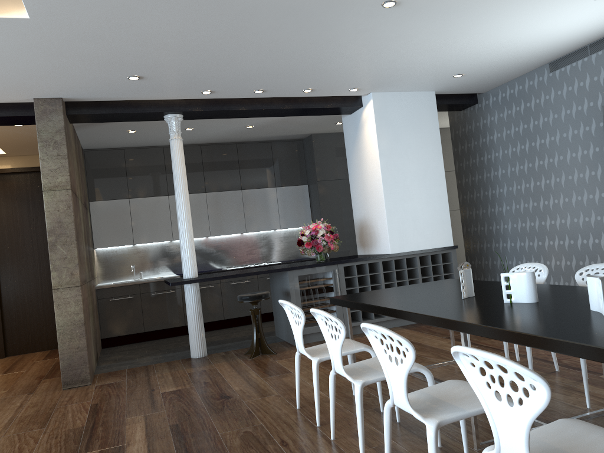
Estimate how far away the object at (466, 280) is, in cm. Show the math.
Opposite edges: (463, 262), (468, 297)
Actual size ≈ 23.8 cm
Size in pixels = sqrt((468 - 463)^2 + (297 - 262)^2) = 35 px
Focal length ≈ 520 px
Depth = focal length * actual size / size in pixels = 520 * 23.8 / 35 = 353.6 cm
